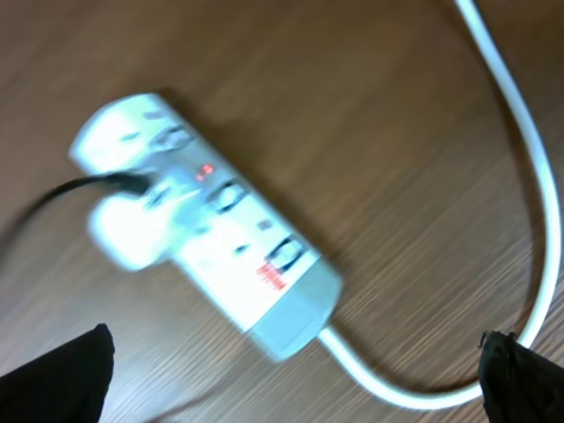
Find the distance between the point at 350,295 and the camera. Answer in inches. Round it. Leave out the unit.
10
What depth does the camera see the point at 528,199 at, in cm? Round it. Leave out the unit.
24
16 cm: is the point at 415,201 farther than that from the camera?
Yes.
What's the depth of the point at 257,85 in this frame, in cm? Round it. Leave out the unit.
28
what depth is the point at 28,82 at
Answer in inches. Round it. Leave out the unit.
12
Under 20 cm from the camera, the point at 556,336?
No.
